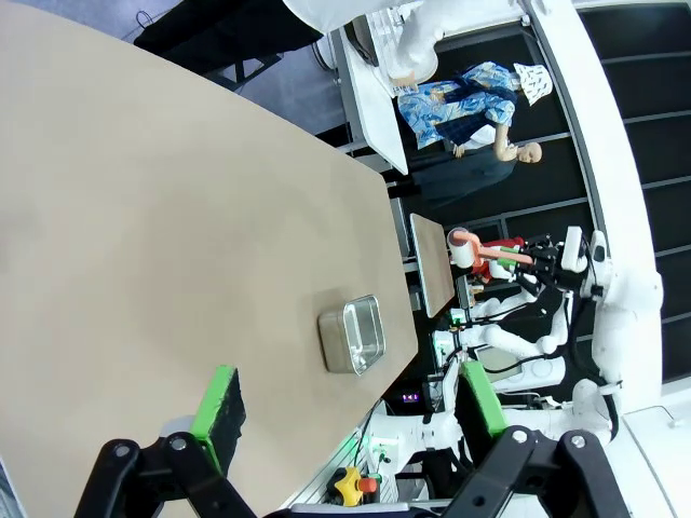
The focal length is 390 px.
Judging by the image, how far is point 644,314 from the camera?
0.59m

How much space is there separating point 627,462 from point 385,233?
128.77 inches

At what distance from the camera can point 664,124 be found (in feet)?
9.51

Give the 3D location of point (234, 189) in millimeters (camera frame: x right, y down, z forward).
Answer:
(-149, -103, 515)

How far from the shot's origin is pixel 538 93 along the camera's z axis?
1734 millimetres

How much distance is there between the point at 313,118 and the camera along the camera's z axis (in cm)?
285.0

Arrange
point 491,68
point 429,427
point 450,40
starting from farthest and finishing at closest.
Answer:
point 450,40, point 491,68, point 429,427

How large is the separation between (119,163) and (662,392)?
15.898 ft

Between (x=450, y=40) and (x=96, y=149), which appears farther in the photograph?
(x=450, y=40)

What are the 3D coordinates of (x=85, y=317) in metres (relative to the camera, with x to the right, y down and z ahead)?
(-0.217, 0.044, 0.278)

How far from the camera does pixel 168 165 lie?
40.2cm

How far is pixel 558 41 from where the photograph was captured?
129.37 inches

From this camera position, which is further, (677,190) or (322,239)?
(677,190)

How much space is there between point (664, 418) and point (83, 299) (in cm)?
461.3

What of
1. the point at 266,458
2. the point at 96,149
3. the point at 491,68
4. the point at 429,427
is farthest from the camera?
the point at 491,68

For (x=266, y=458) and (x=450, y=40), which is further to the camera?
(x=450, y=40)

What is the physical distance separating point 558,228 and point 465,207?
104.1 centimetres

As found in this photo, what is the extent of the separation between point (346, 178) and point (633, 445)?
3752 mm

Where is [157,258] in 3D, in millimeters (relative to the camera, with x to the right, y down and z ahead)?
(-190, -7, 368)

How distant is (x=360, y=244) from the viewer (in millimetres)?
927

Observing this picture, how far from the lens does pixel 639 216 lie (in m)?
3.12

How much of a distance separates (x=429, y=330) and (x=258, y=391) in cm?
173.9

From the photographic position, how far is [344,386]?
27.72 inches
